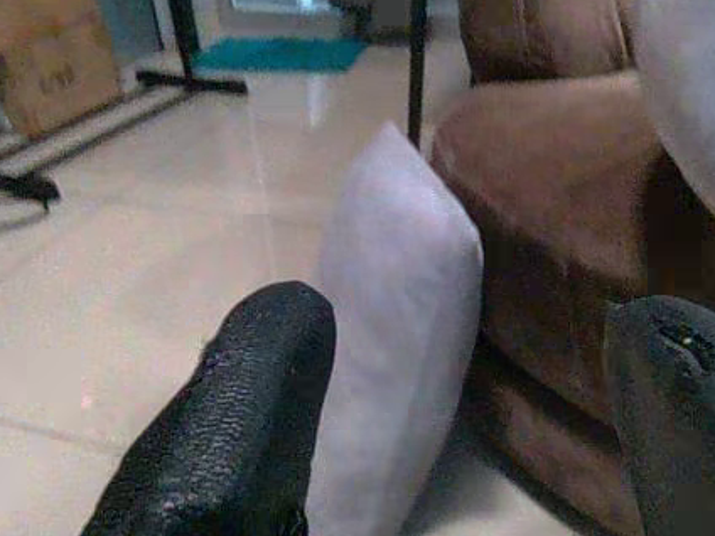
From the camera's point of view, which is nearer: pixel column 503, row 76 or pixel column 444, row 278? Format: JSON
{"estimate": "pixel column 444, row 278"}
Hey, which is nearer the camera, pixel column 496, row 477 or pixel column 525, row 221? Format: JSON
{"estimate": "pixel column 525, row 221"}
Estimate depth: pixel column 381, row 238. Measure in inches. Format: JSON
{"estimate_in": 21.9}
